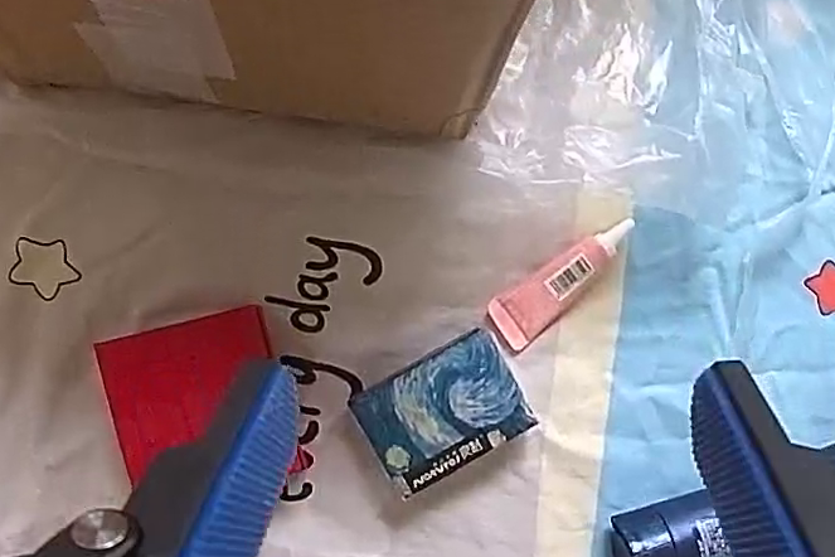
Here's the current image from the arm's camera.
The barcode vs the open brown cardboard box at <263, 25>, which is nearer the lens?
open brown cardboard box
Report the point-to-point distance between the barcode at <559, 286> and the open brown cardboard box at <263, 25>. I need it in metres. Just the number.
0.166
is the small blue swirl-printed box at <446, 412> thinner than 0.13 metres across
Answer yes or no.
yes
